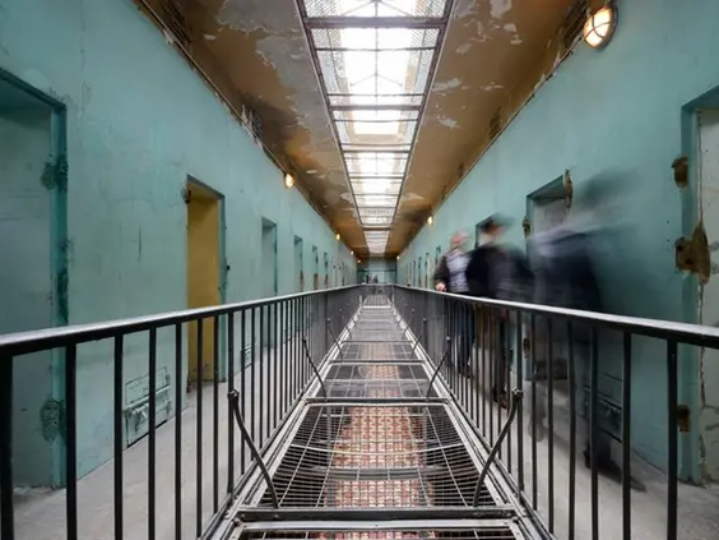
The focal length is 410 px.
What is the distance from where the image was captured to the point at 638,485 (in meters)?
2.48

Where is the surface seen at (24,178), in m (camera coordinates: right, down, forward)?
(-2.04, -0.56, 2.61)

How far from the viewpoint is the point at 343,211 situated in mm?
16119

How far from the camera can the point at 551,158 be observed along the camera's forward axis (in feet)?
14.7

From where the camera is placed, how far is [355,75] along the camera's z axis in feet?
18.7

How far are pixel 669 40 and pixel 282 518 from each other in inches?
147

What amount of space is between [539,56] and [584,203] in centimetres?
234

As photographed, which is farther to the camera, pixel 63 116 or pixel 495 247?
pixel 495 247

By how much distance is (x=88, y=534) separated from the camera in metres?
2.14

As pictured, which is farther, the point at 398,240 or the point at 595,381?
the point at 398,240

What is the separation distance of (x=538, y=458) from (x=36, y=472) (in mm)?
3176

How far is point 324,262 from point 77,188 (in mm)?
13428

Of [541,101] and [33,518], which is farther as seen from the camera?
[541,101]

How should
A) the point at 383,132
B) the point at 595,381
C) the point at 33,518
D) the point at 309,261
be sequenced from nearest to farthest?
the point at 595,381, the point at 33,518, the point at 383,132, the point at 309,261

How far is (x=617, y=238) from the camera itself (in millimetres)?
3218

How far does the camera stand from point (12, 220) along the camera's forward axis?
103 inches

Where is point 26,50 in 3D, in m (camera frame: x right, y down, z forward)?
(-1.82, -1.20, 2.34)

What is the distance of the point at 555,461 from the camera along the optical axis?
8.98 feet

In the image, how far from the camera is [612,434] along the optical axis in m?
3.10

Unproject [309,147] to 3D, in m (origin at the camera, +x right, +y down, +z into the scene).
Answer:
(-1.01, -2.48, 8.39)

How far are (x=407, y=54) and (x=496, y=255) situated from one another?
282 cm

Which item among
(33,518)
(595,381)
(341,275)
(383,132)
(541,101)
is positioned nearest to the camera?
(595,381)

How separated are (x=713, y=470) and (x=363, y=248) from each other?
28.6 metres
